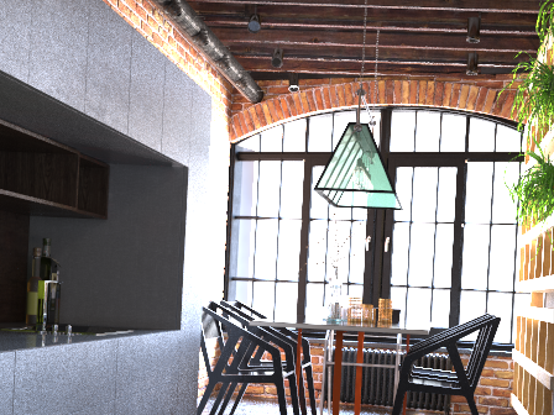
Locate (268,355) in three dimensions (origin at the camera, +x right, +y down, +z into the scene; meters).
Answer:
(-0.07, 1.23, 9.09)

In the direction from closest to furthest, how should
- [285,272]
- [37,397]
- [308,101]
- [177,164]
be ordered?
[37,397], [177,164], [308,101], [285,272]

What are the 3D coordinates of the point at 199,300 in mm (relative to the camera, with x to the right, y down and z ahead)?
(-364, 443, 5211)

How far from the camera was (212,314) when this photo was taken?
588 cm

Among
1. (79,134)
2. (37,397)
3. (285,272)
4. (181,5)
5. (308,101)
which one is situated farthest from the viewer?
(285,272)

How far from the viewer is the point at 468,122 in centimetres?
860

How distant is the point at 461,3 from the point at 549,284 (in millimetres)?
1884

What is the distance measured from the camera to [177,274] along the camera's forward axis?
16.0 ft

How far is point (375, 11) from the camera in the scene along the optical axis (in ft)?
23.3

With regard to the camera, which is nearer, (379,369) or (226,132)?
(379,369)

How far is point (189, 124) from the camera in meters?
4.90

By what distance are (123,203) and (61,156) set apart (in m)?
0.53

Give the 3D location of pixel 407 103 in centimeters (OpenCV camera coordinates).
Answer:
(103, -82, 871)

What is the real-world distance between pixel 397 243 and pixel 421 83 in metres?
37.3

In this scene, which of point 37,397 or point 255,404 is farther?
point 255,404

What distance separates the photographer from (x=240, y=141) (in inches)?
371

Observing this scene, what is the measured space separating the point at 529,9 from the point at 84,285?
124 inches

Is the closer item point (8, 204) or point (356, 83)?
point (8, 204)

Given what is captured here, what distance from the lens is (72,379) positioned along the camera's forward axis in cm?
346

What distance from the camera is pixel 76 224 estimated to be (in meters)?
4.96

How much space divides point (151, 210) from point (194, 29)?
225 centimetres

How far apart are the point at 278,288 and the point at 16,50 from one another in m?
42.8

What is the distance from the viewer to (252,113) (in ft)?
30.5
